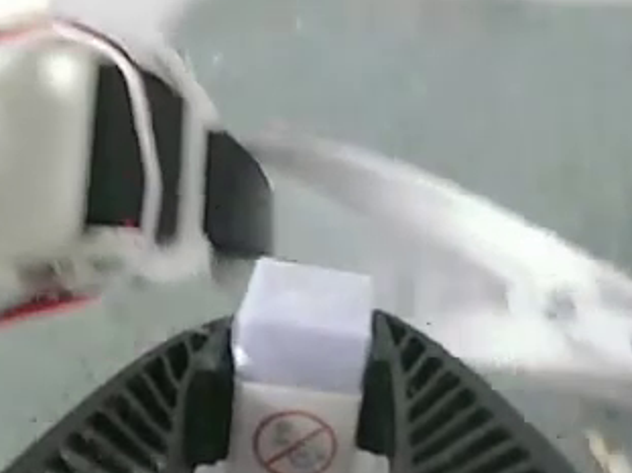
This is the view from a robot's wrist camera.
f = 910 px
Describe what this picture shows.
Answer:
A ribbed black gripper holds a small white box with a red prohibition symbol on it, above a grey-green surface with blurry white and black equipment behind.
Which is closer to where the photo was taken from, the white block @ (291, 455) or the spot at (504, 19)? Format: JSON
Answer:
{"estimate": "white block @ (291, 455)"}
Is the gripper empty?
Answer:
No, it's holding something.
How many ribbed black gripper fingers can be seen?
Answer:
Two.
